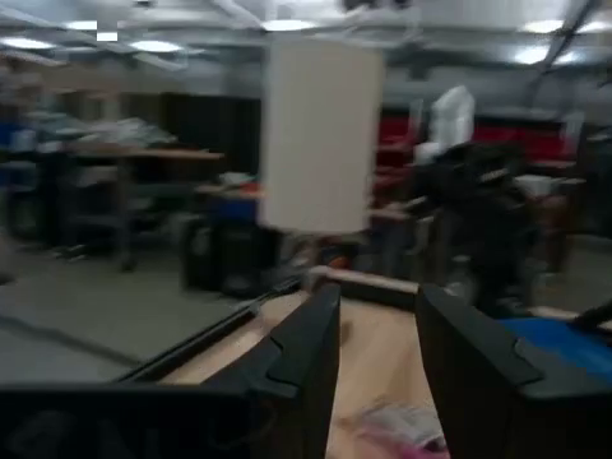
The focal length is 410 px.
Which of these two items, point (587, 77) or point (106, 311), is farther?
point (587, 77)

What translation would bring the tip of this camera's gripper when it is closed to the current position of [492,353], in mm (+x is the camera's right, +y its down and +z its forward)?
(11, 1, -42)

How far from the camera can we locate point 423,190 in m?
0.59

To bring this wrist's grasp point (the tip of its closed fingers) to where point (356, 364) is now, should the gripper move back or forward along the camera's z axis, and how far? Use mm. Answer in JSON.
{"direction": "forward", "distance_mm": 437}

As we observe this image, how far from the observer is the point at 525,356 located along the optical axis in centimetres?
6.4

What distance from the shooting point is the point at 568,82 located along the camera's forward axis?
4308 mm

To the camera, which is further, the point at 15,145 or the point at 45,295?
the point at 15,145

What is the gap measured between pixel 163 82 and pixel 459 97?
3.90 meters

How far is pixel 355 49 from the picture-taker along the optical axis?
523 mm

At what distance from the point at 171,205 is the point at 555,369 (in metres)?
3.96

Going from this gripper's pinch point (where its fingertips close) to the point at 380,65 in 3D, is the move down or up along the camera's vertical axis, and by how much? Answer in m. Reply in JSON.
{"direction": "up", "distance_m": 0.246}

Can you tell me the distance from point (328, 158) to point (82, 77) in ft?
17.52

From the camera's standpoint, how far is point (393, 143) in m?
3.88

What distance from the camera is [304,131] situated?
0.54 metres

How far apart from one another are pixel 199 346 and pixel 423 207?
377mm

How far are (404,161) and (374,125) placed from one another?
320.9 centimetres

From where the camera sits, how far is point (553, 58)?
4.03m

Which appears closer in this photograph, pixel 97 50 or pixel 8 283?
pixel 8 283

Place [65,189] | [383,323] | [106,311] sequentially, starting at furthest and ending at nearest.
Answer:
[65,189] > [106,311] > [383,323]

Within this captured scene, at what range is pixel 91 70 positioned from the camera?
16.776ft

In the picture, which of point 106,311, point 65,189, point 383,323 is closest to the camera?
point 383,323

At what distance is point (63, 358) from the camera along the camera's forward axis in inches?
79.54

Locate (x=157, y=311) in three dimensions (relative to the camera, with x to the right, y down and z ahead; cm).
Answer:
(-90.2, 50.4, 261.4)

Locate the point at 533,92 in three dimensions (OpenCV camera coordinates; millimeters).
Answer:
(2554, -1542, 4407)

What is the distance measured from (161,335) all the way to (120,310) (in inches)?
17.99

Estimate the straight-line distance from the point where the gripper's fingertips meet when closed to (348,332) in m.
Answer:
0.54

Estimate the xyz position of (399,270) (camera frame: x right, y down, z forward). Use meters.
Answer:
(0.741, 0.326, 3.200)
